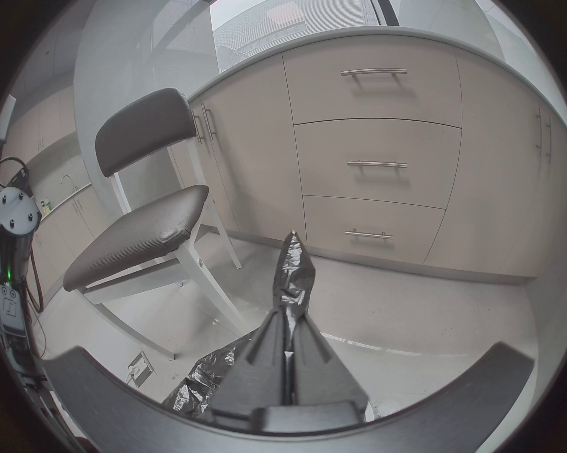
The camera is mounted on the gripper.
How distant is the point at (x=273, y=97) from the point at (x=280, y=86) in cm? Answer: 3.6
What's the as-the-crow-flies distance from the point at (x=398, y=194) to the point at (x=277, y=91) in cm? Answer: 44.6
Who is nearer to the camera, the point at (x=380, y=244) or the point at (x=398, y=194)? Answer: point at (x=398, y=194)
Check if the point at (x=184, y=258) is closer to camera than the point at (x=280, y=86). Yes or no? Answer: Yes.
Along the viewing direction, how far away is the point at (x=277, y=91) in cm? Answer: 34.7
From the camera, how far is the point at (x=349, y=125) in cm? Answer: 32.4
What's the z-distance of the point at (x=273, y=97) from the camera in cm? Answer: 36.0
